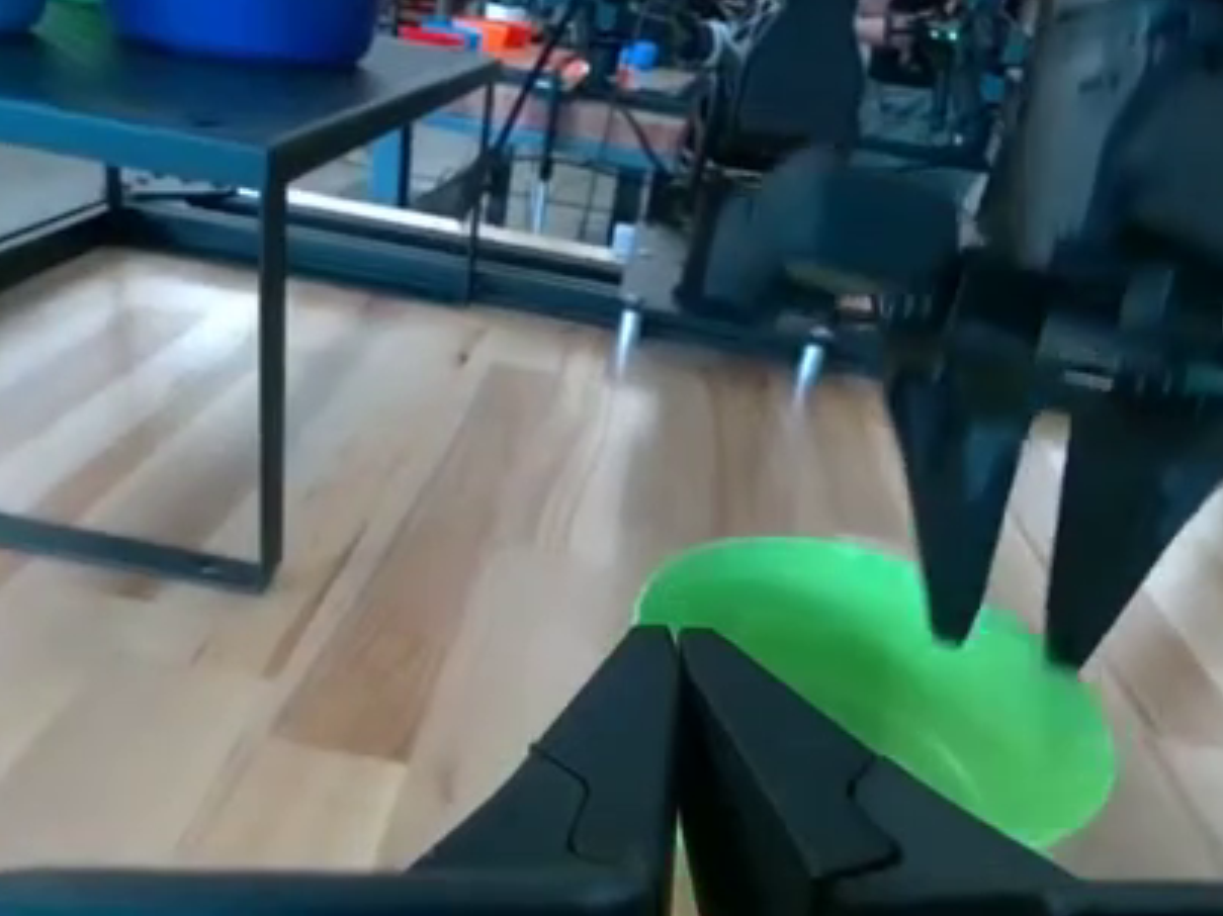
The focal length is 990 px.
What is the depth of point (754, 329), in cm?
58.4
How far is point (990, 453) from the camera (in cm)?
23.6
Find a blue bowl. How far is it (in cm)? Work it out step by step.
Location: (216, 4)
Endpoints: (107, 10), (377, 10)
Size in pixels = 377 - 107 = 270 px
True size ≈ 9.6 cm
Distance = focal length × true size / size in pixels = 990 × 9.6 / 270 = 35.2 cm
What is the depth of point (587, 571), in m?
0.351
